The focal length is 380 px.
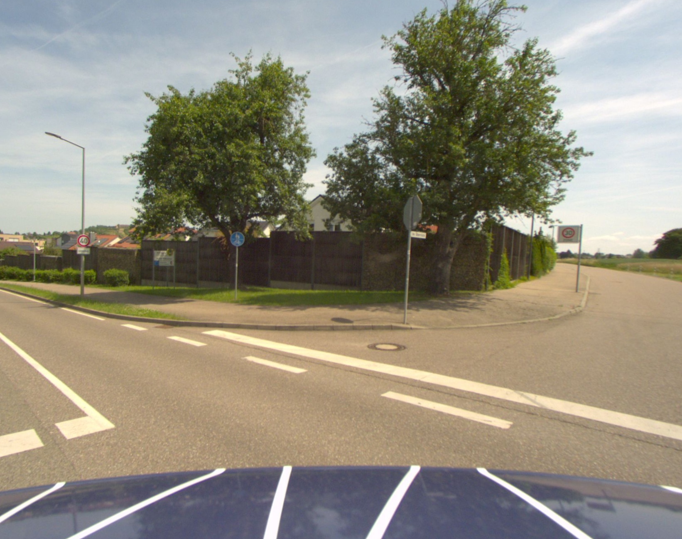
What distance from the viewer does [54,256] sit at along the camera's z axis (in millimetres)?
37872

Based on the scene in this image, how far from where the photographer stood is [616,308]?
56.6 ft

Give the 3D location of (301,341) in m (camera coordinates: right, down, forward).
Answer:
(-1.02, 1.74, 9.09)

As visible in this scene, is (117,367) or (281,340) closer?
(117,367)

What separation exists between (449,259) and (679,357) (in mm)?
7878

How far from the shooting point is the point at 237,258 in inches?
772

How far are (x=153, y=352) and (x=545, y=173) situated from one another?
45.1 ft

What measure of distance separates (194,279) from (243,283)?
7445 mm

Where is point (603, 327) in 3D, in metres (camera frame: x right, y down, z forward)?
(7.66, 1.74, 12.50)

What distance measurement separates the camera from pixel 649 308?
58.3 ft

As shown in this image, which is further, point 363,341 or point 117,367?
point 363,341

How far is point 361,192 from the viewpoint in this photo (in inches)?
593

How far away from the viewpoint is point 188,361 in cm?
685

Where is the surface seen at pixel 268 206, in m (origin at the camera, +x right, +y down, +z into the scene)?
(-4.12, -3.43, 20.41)

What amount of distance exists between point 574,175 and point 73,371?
50.6 feet

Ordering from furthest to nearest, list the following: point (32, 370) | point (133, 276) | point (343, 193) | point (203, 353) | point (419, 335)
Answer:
point (133, 276) > point (343, 193) > point (419, 335) > point (203, 353) > point (32, 370)

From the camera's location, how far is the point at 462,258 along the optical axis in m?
18.8

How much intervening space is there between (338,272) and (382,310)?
8.53 metres

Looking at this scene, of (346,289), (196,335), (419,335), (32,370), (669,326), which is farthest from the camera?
(346,289)

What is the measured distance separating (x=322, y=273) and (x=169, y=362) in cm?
1648

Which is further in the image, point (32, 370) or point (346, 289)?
point (346, 289)

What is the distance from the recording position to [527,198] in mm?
13070

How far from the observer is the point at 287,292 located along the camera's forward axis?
66.5 feet
